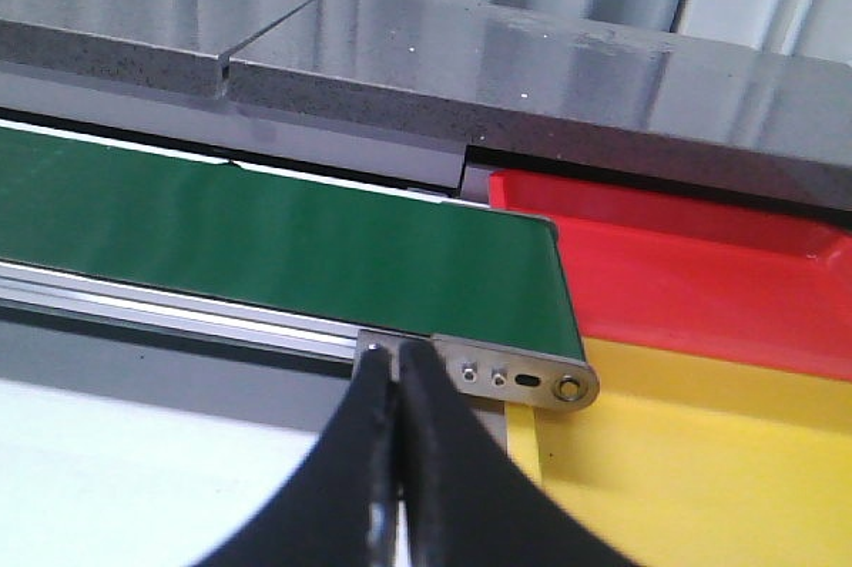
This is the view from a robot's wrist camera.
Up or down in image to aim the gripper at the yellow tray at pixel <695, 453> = Down
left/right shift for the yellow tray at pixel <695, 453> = Right by 0.160 metres
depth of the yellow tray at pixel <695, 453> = 0.377 metres
